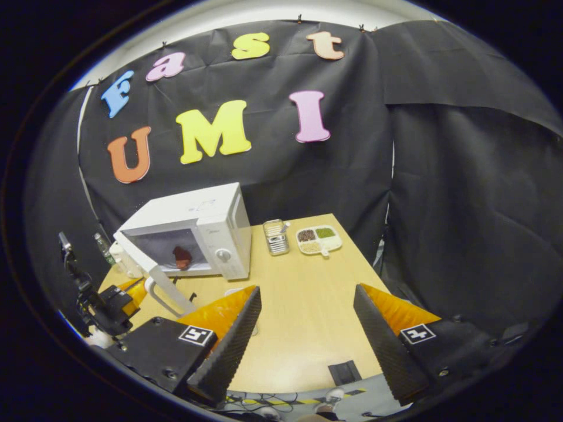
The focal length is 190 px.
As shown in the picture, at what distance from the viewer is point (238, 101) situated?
744 millimetres

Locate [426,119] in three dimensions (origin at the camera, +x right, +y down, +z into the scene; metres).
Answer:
(0.628, -0.483, 0.550)

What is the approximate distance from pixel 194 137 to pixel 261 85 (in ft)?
1.43

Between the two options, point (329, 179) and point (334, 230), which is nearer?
point (334, 230)

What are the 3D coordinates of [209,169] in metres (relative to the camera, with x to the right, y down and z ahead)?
(-0.363, -0.234, 0.871)

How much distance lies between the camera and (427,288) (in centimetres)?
76.2

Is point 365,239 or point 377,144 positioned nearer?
point 377,144

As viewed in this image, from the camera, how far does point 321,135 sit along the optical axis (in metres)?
0.82

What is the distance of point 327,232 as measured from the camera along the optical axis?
28.72 inches

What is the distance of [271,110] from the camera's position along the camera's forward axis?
775 millimetres

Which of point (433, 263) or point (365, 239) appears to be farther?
point (365, 239)

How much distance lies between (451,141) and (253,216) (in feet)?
3.42

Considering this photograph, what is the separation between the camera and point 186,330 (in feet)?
0.22

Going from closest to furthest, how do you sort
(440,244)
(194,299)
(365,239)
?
(194,299) → (440,244) → (365,239)

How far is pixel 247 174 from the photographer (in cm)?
89.3

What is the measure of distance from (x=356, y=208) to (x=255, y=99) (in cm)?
86.0

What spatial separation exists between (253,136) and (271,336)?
884mm

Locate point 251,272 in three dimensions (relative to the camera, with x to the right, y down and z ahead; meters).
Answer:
(-0.101, 0.228, 0.583)

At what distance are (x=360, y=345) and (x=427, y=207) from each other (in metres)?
0.79

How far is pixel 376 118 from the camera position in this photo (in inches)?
30.71

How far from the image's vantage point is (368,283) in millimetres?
458

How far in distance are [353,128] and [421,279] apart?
3.524 ft

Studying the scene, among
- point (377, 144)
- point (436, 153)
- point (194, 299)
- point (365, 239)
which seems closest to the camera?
point (194, 299)
